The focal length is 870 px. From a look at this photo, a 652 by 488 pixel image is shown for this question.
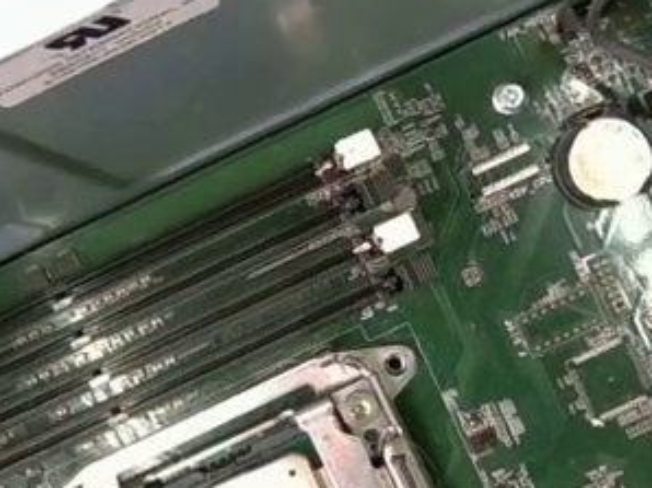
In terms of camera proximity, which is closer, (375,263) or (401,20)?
(401,20)

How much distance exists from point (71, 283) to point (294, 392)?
6.0cm

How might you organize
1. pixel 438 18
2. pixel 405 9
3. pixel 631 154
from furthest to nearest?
pixel 631 154
pixel 438 18
pixel 405 9

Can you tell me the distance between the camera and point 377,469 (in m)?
0.203

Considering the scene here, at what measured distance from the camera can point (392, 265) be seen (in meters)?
0.208

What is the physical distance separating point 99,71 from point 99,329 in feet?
0.354

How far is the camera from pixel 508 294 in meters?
0.210

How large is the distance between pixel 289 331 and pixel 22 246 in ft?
0.218

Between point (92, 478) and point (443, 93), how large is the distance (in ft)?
0.413

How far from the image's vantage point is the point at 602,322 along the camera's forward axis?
8.29 inches

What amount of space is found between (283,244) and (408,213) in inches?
1.28

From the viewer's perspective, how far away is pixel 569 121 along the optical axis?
210 mm

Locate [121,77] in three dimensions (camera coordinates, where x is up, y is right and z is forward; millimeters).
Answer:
(23, -28, 119)

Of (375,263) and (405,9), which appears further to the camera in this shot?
(375,263)

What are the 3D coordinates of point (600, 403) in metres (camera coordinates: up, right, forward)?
(-0.039, 0.066, 0.210)

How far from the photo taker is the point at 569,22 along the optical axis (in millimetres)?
210

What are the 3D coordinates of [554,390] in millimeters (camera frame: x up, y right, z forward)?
(-36, 55, 210)

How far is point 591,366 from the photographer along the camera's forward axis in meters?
0.211

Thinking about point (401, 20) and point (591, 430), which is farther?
point (591, 430)

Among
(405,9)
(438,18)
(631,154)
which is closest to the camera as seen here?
(405,9)

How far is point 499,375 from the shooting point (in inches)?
8.27

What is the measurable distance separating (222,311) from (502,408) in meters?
0.072

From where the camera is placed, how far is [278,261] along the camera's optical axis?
0.207 meters
